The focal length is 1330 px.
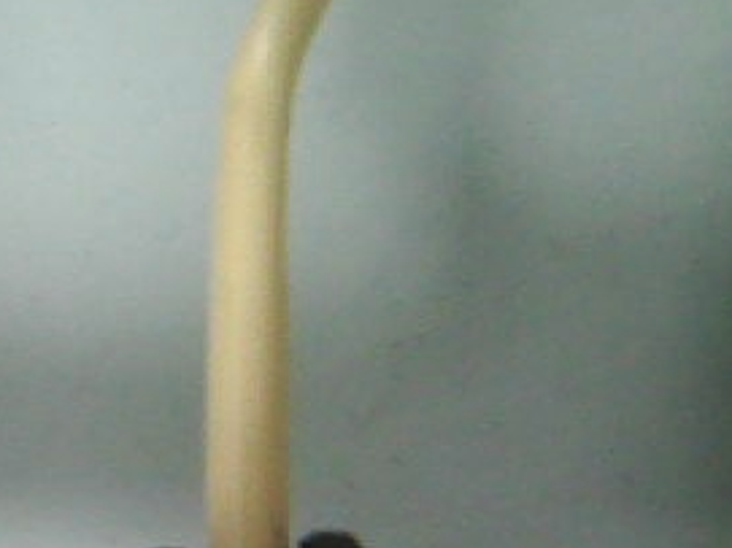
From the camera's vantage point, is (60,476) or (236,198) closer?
(236,198)

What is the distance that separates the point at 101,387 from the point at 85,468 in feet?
0.035

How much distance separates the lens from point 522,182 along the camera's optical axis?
175mm

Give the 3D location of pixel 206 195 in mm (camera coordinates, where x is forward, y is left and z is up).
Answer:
(170, 21, 10)

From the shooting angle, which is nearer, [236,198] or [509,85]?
[236,198]

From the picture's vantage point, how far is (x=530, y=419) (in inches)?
6.90

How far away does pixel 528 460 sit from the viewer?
0.175 m

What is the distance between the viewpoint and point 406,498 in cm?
17.4

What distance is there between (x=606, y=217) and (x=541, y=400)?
0.025 meters

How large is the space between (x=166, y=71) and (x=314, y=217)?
2.7 centimetres

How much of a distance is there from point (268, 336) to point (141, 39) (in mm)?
68

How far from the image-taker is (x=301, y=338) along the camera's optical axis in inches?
6.77

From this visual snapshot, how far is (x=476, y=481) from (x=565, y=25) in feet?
0.197

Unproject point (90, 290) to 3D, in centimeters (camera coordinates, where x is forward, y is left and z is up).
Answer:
(16.9, 3.5, -0.2)

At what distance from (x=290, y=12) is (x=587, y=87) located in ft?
0.201

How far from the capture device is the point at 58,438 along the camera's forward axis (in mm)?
169

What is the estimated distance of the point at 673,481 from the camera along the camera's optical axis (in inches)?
6.97

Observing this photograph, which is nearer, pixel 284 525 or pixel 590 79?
pixel 284 525

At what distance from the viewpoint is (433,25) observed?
0.173 meters

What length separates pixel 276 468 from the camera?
11.2 centimetres

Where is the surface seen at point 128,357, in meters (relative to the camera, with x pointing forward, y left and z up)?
(0.170, 0.031, -0.011)
